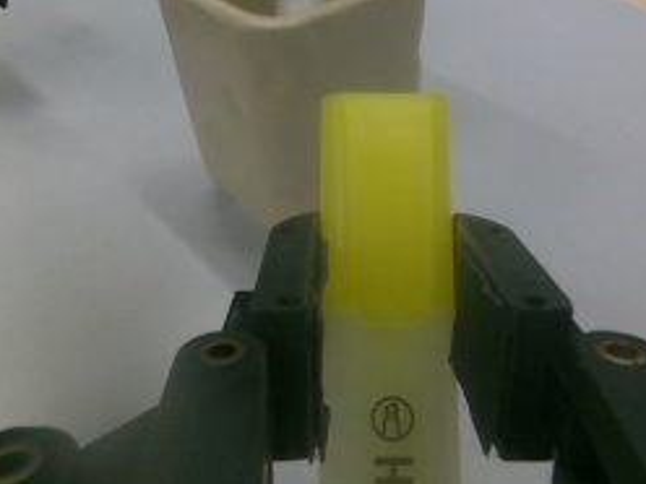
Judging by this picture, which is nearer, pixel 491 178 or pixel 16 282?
pixel 16 282

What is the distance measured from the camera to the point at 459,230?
8.8 cm

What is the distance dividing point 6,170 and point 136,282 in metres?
0.12

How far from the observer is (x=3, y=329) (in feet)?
0.77

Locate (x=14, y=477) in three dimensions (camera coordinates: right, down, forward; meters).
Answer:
(-0.028, 0.021, 0.052)

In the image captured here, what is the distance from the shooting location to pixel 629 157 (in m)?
0.28

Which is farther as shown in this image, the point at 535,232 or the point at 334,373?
the point at 535,232

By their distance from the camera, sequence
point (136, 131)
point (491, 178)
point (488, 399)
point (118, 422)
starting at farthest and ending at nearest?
1. point (136, 131)
2. point (491, 178)
3. point (118, 422)
4. point (488, 399)

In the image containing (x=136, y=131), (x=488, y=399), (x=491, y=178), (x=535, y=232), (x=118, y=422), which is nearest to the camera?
(x=488, y=399)

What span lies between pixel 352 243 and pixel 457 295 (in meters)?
0.02

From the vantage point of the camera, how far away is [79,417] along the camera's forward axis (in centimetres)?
20.6

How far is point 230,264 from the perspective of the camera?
248 mm

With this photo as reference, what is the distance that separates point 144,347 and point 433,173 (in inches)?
6.71

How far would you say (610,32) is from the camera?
14.04 inches

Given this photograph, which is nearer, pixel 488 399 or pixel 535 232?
pixel 488 399

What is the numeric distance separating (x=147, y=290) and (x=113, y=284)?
1.6 centimetres

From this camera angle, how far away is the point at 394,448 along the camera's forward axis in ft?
0.27

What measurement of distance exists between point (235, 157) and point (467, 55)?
19.4 cm

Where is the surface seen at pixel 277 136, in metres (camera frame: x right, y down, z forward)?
(-0.016, -0.037, 0.197)

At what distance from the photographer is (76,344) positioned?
0.23 m

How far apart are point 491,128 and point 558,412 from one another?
0.25 metres

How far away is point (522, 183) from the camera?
269 mm

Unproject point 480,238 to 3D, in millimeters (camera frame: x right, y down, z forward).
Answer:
(24, -1, 84)
